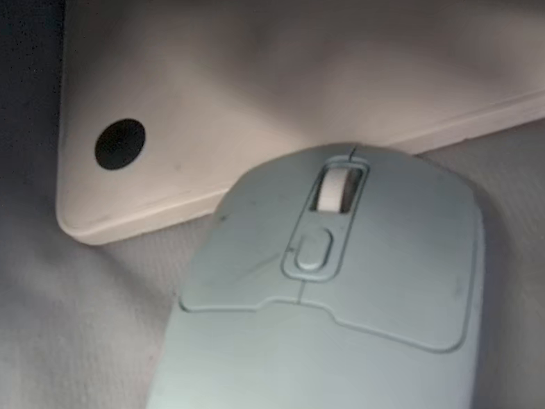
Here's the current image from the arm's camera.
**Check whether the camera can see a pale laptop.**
Yes

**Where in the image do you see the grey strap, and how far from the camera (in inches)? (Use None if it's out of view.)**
None

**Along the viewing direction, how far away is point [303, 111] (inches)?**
Approximately 5.1 inches

